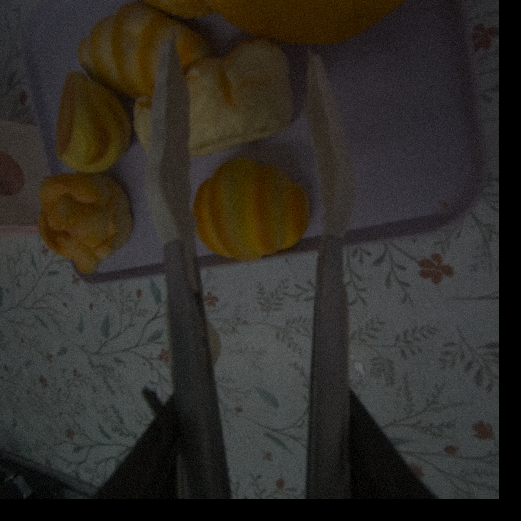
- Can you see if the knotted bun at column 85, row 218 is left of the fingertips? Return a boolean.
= True
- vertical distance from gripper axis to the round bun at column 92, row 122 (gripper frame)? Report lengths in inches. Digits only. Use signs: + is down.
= -2.7
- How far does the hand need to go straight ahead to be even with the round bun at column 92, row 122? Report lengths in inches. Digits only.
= 6.4
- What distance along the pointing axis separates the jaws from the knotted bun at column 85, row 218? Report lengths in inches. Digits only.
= 6.5
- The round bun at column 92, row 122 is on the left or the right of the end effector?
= left
